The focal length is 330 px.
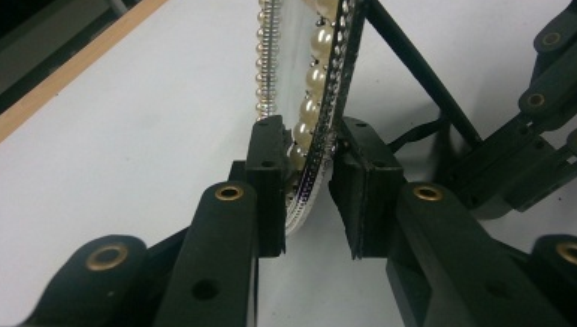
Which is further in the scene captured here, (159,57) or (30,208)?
(159,57)

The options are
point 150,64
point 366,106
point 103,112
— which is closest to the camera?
point 366,106

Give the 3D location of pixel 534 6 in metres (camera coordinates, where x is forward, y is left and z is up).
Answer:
(0.221, -0.170, 0.108)

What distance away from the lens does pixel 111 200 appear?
21.3 centimetres

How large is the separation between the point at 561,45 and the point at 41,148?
0.342 meters

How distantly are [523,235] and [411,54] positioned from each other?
0.091 m

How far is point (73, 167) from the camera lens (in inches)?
9.58

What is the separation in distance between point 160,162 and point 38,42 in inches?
66.38

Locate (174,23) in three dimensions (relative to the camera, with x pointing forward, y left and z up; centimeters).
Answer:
(34.7, 12.4, 15.2)

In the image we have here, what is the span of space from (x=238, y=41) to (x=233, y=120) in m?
0.102

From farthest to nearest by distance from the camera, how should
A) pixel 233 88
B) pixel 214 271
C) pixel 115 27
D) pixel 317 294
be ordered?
pixel 115 27 → pixel 233 88 → pixel 317 294 → pixel 214 271

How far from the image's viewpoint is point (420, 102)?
0.643 ft

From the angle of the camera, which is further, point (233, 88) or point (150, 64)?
point (150, 64)

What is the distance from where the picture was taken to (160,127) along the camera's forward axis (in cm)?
24.5

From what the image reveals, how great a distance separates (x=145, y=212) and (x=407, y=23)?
0.230m

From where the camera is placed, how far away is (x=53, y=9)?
1471 millimetres

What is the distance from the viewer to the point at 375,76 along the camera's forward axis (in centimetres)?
21.9

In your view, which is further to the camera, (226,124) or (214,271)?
(226,124)

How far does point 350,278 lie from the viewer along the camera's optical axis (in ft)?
0.482

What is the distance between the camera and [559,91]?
10.5 cm

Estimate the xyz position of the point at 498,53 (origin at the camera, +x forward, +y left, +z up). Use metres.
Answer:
(0.203, -0.133, 0.070)

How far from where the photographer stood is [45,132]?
11.14 inches

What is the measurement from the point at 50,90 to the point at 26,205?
19.2cm
